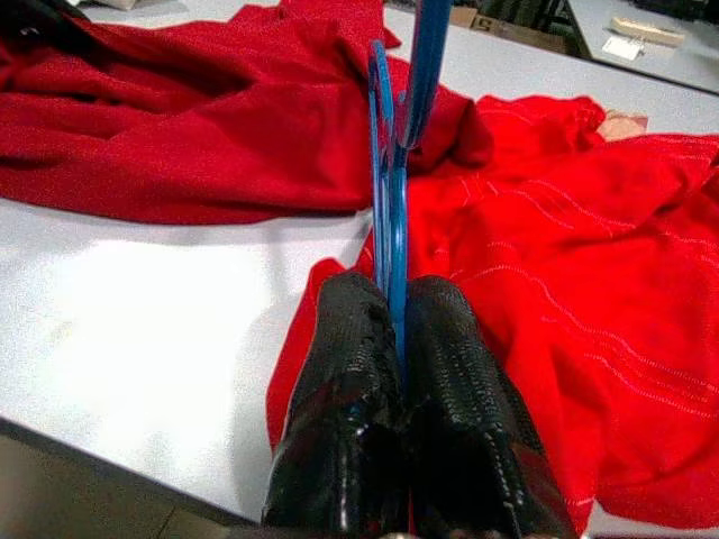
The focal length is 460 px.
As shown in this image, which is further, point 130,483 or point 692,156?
point 692,156

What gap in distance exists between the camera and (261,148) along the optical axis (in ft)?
0.819

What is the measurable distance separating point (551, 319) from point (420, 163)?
0.139 metres

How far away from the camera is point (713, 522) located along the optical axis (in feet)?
0.489

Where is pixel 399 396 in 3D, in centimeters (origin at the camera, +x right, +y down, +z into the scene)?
(0.6, 1.9, 6.5)

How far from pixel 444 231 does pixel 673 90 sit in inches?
23.79

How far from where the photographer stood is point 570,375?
14.8cm

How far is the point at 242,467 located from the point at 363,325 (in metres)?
0.111

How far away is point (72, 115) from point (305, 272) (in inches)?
6.08

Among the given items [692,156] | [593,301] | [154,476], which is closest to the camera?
[154,476]

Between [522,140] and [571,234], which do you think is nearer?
[571,234]

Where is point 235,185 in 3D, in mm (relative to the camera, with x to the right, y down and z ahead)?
(-62, -42, 234)

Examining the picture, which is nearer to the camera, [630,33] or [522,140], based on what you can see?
[522,140]

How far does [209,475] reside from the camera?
151mm

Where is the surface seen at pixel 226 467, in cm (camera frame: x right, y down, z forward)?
(-4.4, 6.8, 15.4)

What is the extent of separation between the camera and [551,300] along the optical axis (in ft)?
0.597

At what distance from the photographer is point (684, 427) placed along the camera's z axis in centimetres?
16.3

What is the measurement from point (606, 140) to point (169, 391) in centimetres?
32.6

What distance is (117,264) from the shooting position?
208 millimetres

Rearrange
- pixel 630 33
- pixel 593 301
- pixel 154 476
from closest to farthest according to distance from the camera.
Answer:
pixel 154 476
pixel 593 301
pixel 630 33

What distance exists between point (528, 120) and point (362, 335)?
316mm

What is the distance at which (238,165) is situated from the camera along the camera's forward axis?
0.243 meters

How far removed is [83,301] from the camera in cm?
19.1
